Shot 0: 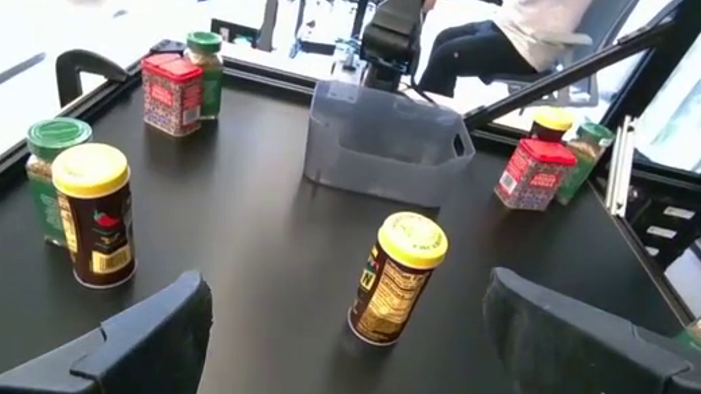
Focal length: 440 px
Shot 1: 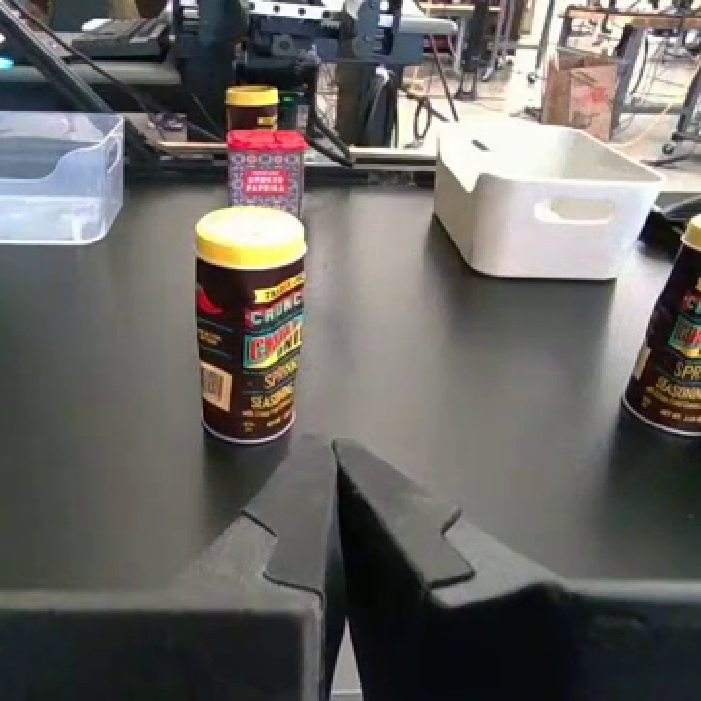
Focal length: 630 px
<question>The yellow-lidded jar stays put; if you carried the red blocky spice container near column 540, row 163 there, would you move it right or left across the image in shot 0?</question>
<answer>left</answer>
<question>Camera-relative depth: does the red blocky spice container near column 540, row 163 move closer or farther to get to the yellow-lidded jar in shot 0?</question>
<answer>closer</answer>
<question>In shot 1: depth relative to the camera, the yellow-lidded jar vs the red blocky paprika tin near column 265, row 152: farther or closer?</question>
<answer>closer</answer>
